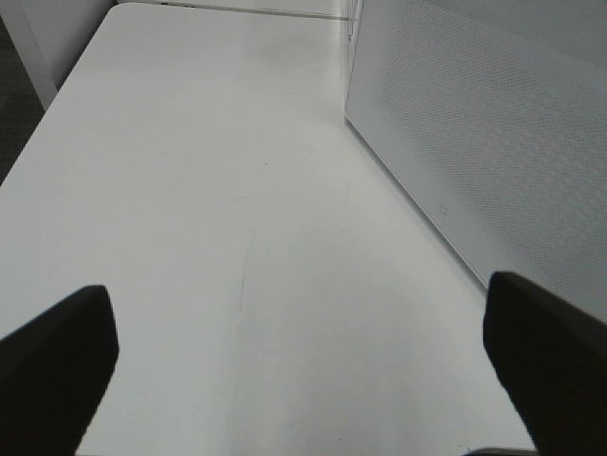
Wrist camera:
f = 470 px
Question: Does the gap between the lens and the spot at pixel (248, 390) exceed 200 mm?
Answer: yes

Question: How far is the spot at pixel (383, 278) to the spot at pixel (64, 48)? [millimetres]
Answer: approximately 508 mm

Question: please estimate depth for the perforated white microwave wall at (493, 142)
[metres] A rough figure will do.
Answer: approximately 0.35 m

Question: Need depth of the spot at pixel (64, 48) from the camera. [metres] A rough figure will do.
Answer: approximately 0.62 m

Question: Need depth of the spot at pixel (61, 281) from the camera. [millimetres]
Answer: approximately 404 mm

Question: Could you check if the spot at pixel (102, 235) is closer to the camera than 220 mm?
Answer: no

